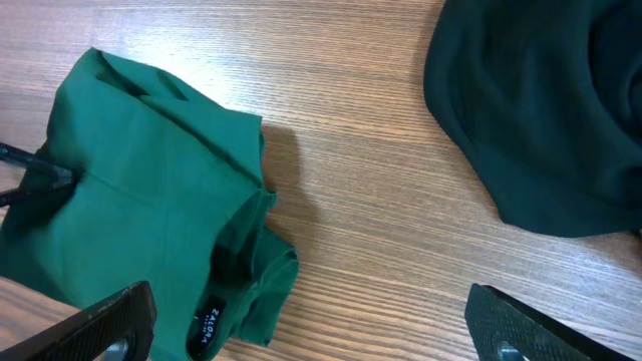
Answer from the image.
- How far to the side of the end effector does the green cloth at [132, 134] lie, in centimeters? Leave out the unit. Count right as positive.
= -14.8
- Along the gripper's pointing direction, how far is the fingertip plane from the green cloth at [132, 134], in centimeters? Leave out the unit.
= 17.6
